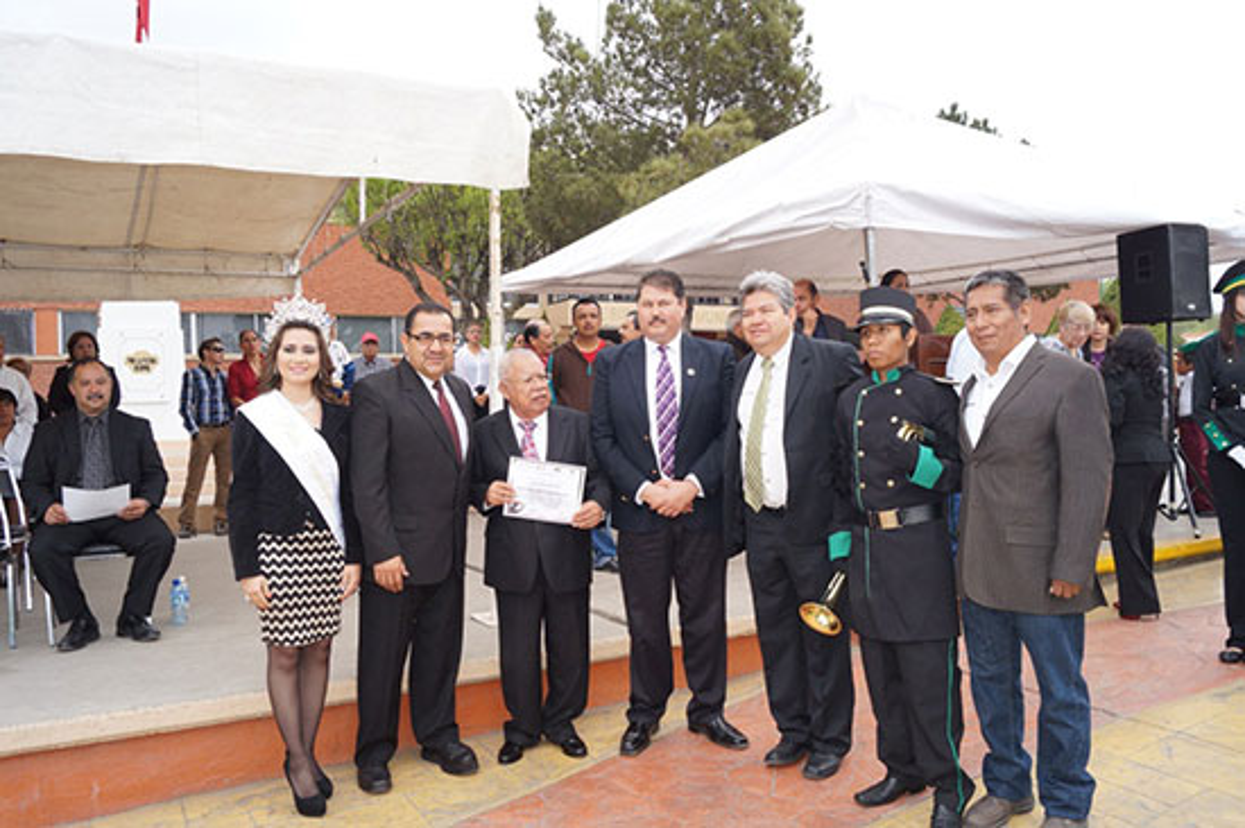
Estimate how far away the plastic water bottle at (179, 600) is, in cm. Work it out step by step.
Opposite edges: (179, 575), (179, 625)
Real size ≈ 29.2 cm
Size in the image = 625 - 575 = 50 px
Focal length ≈ 940 px
Depth = focal length * real size / size in the image = 940 * 29.2 / 50 = 549.0 cm
